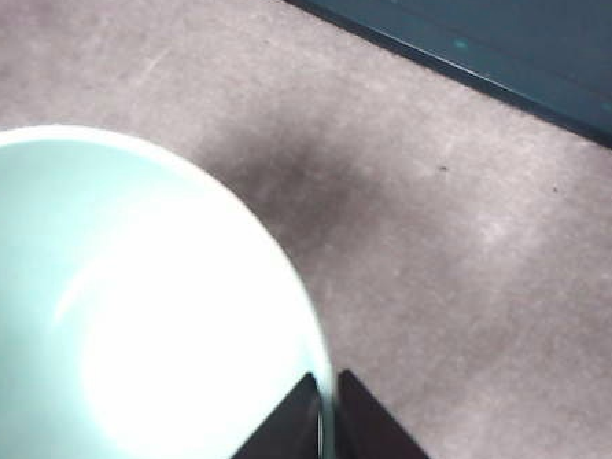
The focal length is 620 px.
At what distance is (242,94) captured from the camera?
0.216 metres

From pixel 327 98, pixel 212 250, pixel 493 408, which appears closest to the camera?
pixel 212 250

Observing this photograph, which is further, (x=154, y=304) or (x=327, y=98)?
(x=327, y=98)

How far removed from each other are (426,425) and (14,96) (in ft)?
0.610

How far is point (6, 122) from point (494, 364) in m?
0.191

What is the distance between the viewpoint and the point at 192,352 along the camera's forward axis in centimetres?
17.0

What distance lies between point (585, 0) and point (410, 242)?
93 millimetres

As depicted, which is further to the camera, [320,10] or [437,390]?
[320,10]

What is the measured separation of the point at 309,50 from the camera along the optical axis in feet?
0.702

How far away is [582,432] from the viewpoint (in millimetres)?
177

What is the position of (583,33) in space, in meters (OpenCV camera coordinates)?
(0.087, -0.061, 0.193)

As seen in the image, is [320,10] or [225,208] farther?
[320,10]

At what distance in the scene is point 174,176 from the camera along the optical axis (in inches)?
5.17

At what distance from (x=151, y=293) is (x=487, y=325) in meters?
0.100

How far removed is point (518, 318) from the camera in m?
0.186

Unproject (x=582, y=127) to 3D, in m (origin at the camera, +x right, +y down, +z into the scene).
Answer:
(0.084, -0.031, 0.187)

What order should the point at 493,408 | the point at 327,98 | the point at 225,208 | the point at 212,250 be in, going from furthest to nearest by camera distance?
1. the point at 327,98
2. the point at 493,408
3. the point at 212,250
4. the point at 225,208

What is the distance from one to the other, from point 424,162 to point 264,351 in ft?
0.270

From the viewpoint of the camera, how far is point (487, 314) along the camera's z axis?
7.38 inches

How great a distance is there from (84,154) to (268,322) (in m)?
0.060

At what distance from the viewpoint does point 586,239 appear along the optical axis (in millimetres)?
186

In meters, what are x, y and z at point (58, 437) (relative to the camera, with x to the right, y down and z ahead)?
(-0.068, 0.057, 0.171)

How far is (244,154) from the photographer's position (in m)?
0.212
